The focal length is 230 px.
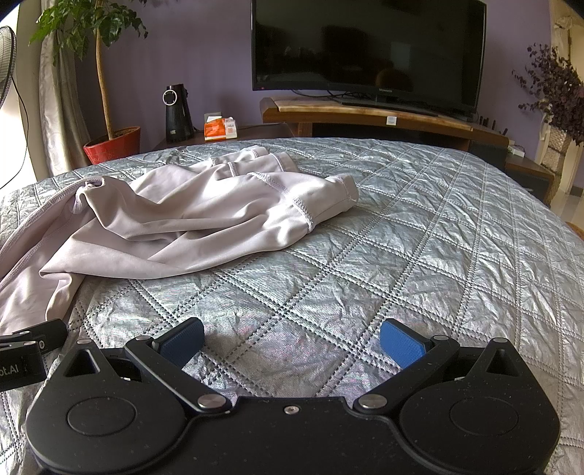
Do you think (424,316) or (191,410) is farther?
(424,316)

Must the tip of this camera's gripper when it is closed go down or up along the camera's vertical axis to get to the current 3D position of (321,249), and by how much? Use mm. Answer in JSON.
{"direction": "up", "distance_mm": 35}

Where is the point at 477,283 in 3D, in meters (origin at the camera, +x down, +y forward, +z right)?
(0.033, 0.157, 0.170)

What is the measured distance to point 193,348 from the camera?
10.9 cm

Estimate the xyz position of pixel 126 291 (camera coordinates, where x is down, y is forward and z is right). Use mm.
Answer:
(37, 151, -137)

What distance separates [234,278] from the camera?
0.168m

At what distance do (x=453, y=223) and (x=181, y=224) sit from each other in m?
0.301

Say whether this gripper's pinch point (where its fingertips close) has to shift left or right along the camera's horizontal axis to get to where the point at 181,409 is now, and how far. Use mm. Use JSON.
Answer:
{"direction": "left", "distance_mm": 30}

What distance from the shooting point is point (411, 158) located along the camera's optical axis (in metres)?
0.411

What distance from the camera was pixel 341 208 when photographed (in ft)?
0.736

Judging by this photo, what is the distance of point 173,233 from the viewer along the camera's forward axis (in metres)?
0.185

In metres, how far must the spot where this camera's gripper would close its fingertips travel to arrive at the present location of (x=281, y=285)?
0.037

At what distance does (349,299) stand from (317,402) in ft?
0.364

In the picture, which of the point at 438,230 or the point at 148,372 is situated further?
the point at 438,230

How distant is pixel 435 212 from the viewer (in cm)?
25.0

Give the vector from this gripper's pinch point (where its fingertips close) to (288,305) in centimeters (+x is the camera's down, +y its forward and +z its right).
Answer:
(0.3, 2.2, -0.3)

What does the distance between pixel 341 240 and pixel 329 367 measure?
11.9 centimetres

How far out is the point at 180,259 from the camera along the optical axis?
16.7 centimetres

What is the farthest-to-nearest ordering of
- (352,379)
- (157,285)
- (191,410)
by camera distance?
(157,285), (352,379), (191,410)

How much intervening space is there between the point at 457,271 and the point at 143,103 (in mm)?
1480

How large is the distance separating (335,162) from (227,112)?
967mm

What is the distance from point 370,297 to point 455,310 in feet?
0.241

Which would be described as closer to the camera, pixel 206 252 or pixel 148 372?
pixel 148 372

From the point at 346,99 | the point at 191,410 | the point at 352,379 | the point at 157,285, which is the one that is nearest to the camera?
the point at 191,410

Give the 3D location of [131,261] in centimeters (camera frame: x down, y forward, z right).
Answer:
(1.2, 15.2, -12.9)

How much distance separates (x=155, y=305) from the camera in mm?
144

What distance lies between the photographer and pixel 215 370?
4.46 inches
